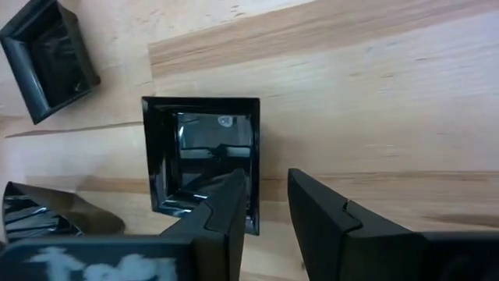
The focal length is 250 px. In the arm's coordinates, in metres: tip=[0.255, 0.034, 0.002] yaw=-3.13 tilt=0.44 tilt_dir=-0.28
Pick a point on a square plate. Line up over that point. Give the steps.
Square plate: at (201, 157)
Spot straight below the gripper: (282, 170)
Offset right in the picture ≈ -0.042 m
Offset up in the picture ≈ 0.003 m
Picture right, in the arm's axes = (cos(yaw), sin(yaw)) = (cos(-3.13), sin(-3.13)) = (-1.000, -0.012)
Picture up, in the arm's axes = (-sin(yaw), cos(yaw)) = (0.012, -1.000)
Move = offset right * picture right + offset up * picture up = -0.042 * (-1.000, -0.012) + 0.003 * (0.012, -1.000) = (0.042, -0.002) m
New position = tip + move = (0.255, 0.034) + (0.042, -0.002) = (0.297, 0.032) m
Length of the move = sqrt(0.042^2 + (-0.002)^2) = 0.042 m
Lined up before moving (within 0.02 m)? 0.042 >= 0.02, so no
